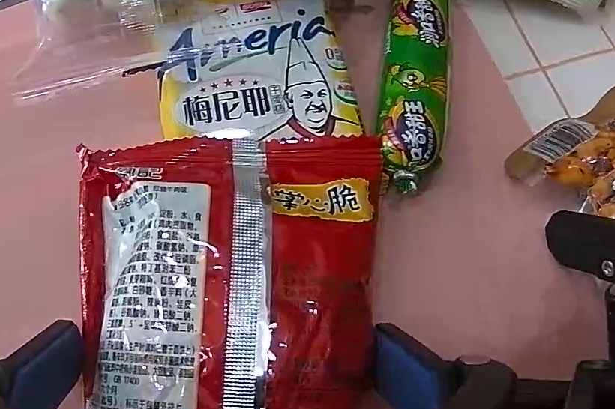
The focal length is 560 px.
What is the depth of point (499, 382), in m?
0.087
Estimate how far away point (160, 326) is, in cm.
13.1
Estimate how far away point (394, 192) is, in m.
0.172
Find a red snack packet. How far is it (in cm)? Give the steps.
Pixel: (225, 256)
Edges: (83, 311), (371, 313)
Span in pixels = √((371 - 83)² + (313 - 311)²) = 288 px
True span ≈ 7.3 cm
Depth = focal length × true span / span in pixels = 560 × 7.3 / 288 = 14.2 cm
